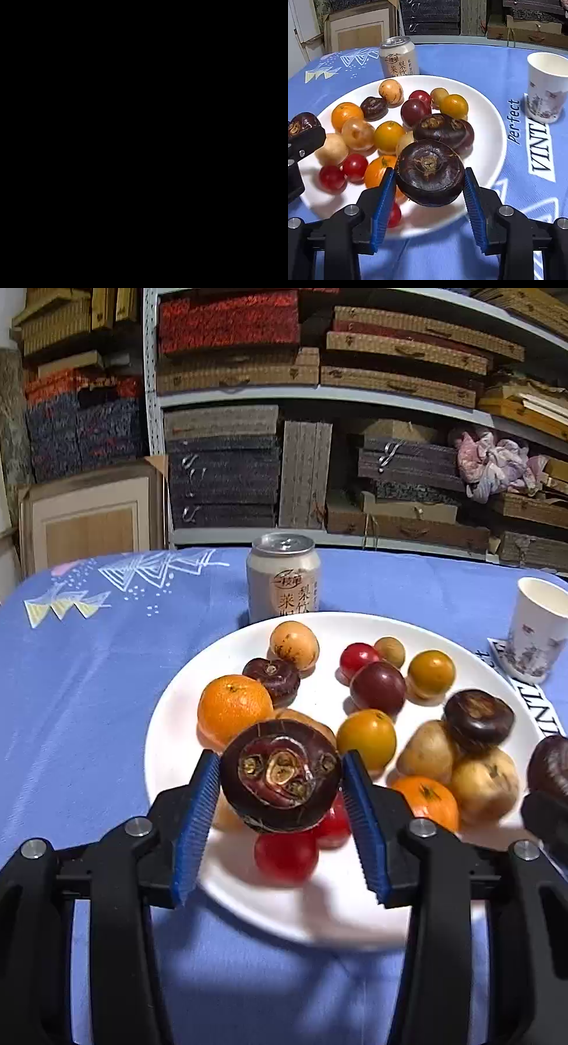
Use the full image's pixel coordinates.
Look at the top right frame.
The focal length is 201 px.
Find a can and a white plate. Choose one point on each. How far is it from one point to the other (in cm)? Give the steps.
Can: at (398, 60), depth ≈ 31.4 cm
White plate: at (490, 141), depth ≈ 21.6 cm
Difference in the image plane ≈ 17.0 cm
Depth difference = 31.4 - 21.6 = 9.8 cm
Straight-line distance = √(difference in the image plane² + depth difference²) = √(17.0² + 9.8²) = 19.6 cm
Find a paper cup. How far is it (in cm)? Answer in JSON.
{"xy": [551, 89], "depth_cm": 21.4}
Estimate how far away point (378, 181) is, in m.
0.17
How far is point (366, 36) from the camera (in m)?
1.23
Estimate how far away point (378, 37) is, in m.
1.21
